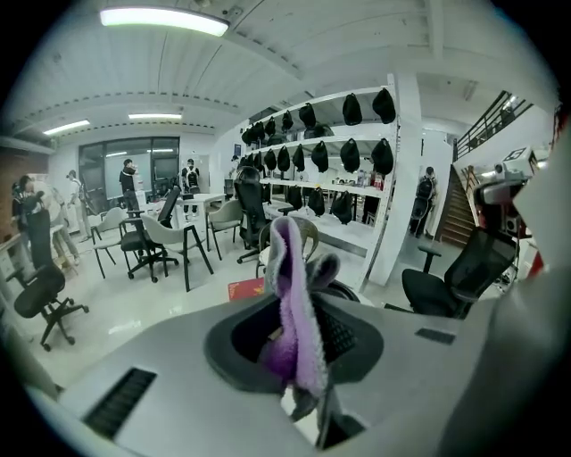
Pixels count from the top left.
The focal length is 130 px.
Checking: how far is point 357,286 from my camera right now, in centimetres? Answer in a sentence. From the viewpoint of this photo, point 357,286 is 113.7 centimetres away.
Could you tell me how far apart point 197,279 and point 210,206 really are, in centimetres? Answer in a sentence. Measured in 3D, the distance from point 197,279 to point 210,206 is 368.5 centimetres.
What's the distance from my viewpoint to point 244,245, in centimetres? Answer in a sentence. The distance between the lens and point 244,245 is 203.3 centimetres.
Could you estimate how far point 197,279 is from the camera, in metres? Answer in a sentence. The camera is separated from point 197,279 by 1.270 metres.
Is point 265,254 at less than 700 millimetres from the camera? no
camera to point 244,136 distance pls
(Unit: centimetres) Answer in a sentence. Looking through the camera, point 244,136 is about 172.2 centimetres away.
